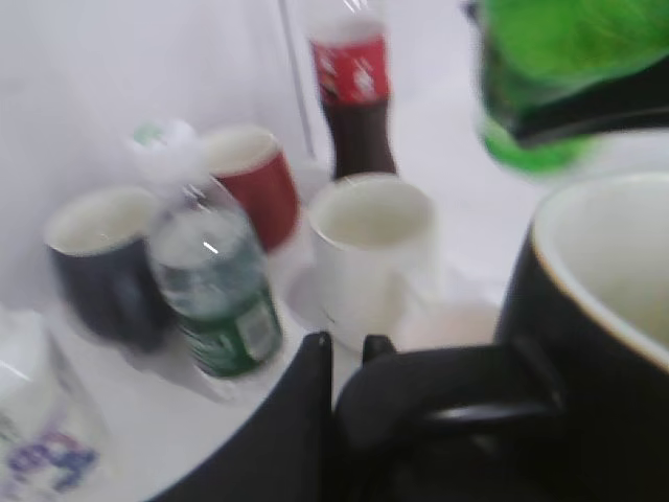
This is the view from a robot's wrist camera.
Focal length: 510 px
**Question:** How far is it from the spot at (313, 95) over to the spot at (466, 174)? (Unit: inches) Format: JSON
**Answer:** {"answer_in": 7.1}

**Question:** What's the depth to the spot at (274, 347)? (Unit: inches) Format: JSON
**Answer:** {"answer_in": 12.6}

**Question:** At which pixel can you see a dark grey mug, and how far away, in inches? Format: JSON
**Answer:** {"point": [106, 263], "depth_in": 13.0}

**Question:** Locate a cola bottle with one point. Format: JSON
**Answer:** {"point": [355, 94]}

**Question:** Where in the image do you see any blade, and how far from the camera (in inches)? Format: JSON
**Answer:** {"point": null, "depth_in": null}

